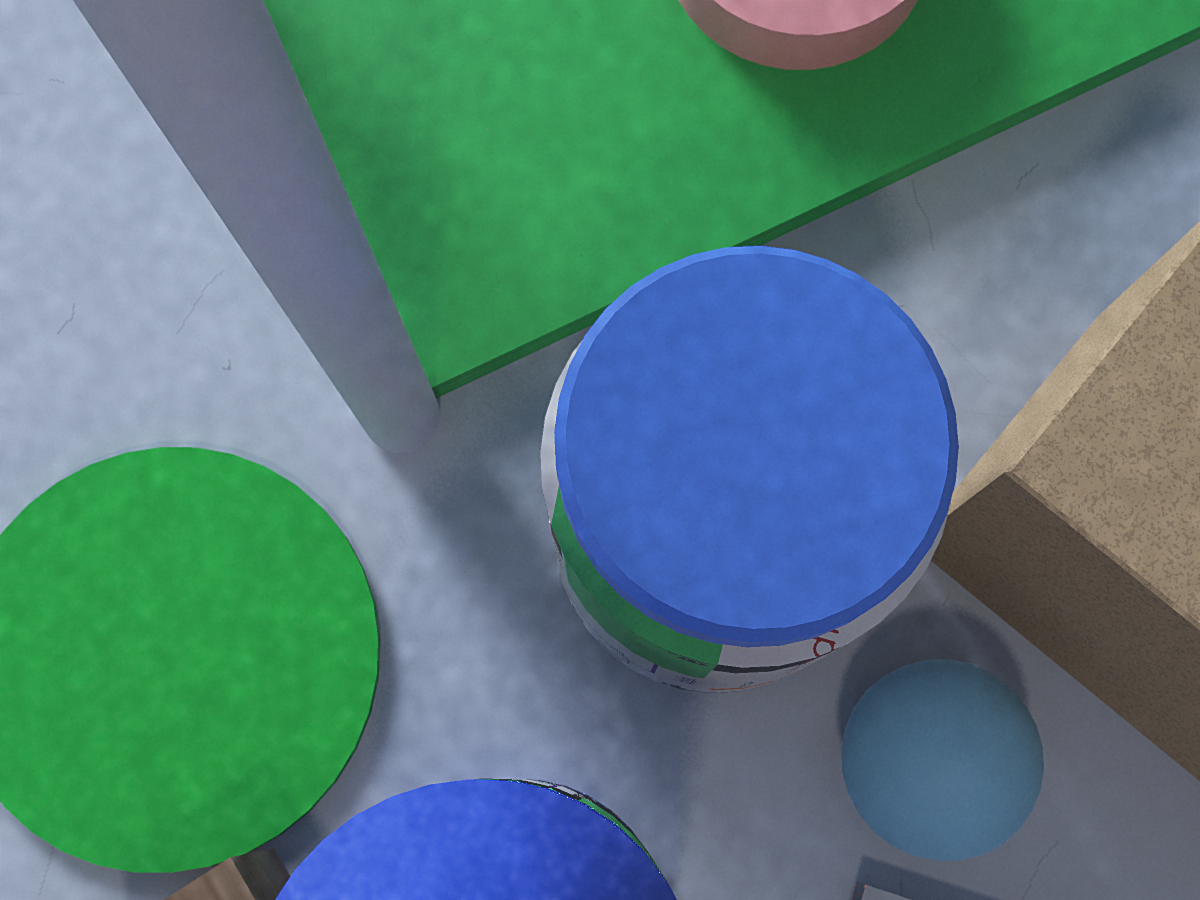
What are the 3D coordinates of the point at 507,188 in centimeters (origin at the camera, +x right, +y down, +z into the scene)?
(-2.2, -6.2, 39.2)

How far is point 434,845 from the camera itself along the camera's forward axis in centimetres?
22.1

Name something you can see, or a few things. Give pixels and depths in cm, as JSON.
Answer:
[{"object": "coaster", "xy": [178, 659], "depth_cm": 37.7}, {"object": "ball", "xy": [942, 760], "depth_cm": 33.5}]

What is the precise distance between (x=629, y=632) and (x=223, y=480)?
0.13m

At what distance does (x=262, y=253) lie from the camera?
243mm

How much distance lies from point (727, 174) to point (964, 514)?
107 millimetres

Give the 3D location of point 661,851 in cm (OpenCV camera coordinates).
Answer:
(1.4, 9.1, 37.2)

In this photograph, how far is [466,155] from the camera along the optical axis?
393 millimetres

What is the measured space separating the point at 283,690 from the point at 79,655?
48mm

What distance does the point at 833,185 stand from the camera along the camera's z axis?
39.2 cm

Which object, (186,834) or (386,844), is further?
(186,834)

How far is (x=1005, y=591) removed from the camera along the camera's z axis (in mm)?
360

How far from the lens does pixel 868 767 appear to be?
34.3 centimetres

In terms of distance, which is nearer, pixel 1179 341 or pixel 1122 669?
pixel 1179 341

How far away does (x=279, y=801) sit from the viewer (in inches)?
14.60

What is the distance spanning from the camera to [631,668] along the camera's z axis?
1.223 feet

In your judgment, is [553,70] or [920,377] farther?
[553,70]

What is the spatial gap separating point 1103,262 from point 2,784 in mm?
286
